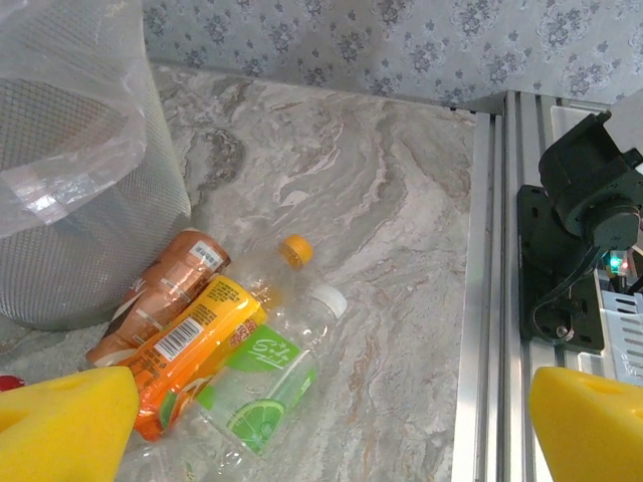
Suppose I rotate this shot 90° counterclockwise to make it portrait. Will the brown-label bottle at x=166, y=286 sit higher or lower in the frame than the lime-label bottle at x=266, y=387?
Lower
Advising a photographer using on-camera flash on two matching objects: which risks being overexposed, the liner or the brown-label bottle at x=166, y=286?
The liner
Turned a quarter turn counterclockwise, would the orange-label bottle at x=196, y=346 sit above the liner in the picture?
Yes
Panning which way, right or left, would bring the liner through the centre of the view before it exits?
Left
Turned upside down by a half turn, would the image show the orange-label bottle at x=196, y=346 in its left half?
No
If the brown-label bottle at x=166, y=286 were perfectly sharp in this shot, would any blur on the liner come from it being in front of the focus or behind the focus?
In front of the focus
